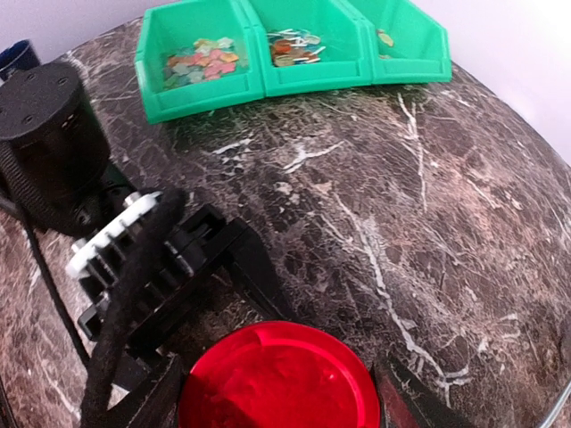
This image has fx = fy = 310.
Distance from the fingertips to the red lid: 0.3 inches.
